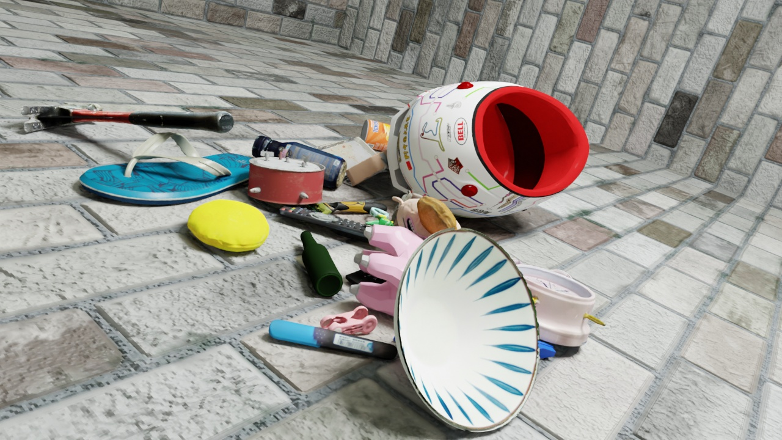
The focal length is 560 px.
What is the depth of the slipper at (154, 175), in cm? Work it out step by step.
Edges: (80, 176), (248, 176)
Actual span parallel to the image plane: about 23.6 cm
Apparent span = 248 - 80 = 168 px
Distance = focal length * actual span / apparent span = 560 * 23.6 / 168 = 78.7 cm
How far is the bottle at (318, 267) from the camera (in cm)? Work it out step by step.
Edges: (301, 232), (335, 294)
Actual span parallel to the image plane: about 8.2 cm
Apparent span = sqrt((335 - 301)^2 + (294 - 232)^2) = 71 px
Distance = focal length * actual span / apparent span = 560 * 8.2 / 71 = 64.7 cm
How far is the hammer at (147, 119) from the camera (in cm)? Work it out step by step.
Edges: (29, 118), (233, 119)
Actual span parallel to the image plane: about 29.0 cm
Apparent span = sqrt((233 - 29)^2 + (119 - 118)^2) = 204 px
Distance = focal length * actual span / apparent span = 560 * 29.0 / 204 = 79.6 cm
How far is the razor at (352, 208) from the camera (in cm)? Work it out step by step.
Edges: (309, 207), (386, 207)
Actual span parallel to the image plane: about 11.9 cm
Apparent span = 386 - 309 = 77 px
Distance = focal length * actual span / apparent span = 560 * 11.9 / 77 = 86.5 cm
